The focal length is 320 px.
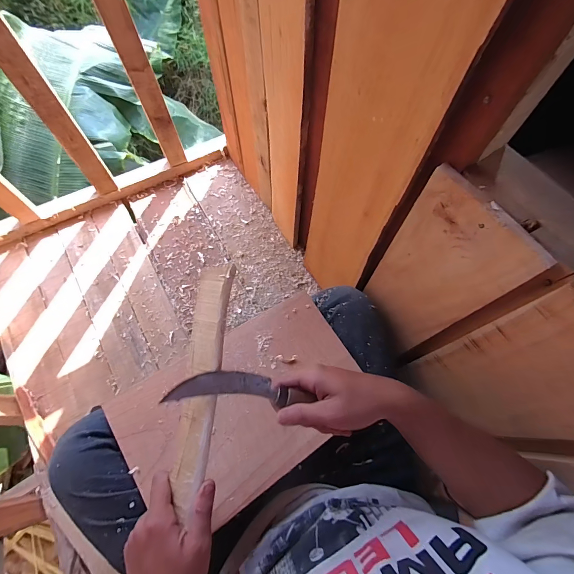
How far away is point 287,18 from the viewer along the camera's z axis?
39.9cm

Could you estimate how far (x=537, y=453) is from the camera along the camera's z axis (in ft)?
1.24

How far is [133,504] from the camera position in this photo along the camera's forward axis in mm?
393

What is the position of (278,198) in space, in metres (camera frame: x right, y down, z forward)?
(-0.021, -0.214, 0.767)

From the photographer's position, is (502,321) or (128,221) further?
(128,221)

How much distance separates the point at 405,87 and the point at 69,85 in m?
1.75

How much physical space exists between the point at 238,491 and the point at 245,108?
2.254 ft

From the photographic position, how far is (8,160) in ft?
4.33

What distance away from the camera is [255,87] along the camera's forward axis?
0.58m

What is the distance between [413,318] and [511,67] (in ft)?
1.10

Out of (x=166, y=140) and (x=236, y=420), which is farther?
(x=166, y=140)

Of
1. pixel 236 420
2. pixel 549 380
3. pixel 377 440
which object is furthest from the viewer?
pixel 377 440

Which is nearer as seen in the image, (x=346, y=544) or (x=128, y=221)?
(x=346, y=544)

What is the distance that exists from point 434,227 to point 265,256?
51.7 centimetres

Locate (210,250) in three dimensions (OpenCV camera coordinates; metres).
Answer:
(-0.200, -0.095, 0.833)

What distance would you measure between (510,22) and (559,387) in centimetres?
31.2

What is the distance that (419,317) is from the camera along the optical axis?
0.47m

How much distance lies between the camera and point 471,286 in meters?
0.35

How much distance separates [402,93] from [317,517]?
0.48 m

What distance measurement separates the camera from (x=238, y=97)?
670 millimetres

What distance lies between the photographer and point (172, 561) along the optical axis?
0.29m

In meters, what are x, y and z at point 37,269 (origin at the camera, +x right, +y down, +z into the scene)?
(-0.632, -0.043, 0.804)

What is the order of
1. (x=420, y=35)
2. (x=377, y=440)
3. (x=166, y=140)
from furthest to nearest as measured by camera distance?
(x=166, y=140), (x=377, y=440), (x=420, y=35)
